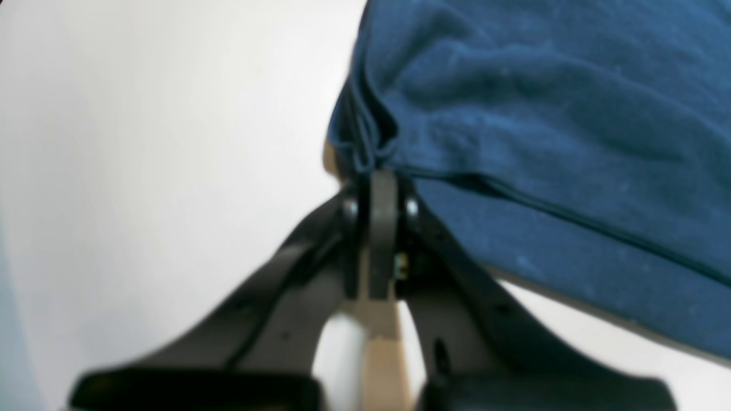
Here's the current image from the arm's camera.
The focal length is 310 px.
1. For this image, determine the depth of the surface at <424, 183>. Report lengths in cm.
12.0
2. How far does the surface at <121, 88> sit from the surface at <424, 183> in cm?
12.6
3. What's the camera depth reading for the surface at <188, 270> in cm?
11.4
4. How far would I have to move to get from the surface at <392, 319> to the surface at <188, 270> in a straight line in cm?
7.7
5. Measure the straight-line distance from the surface at <256, 317> to the surface at <131, 113>. Report lengths in cm.
11.2
6. Estimate how far from the lens the surface at <392, 319> is. Report lengths in cm.
11.1
7. Which is the closer of the two, the surface at <131, 113> or the surface at <256, 317>?
surface at <256, 317>
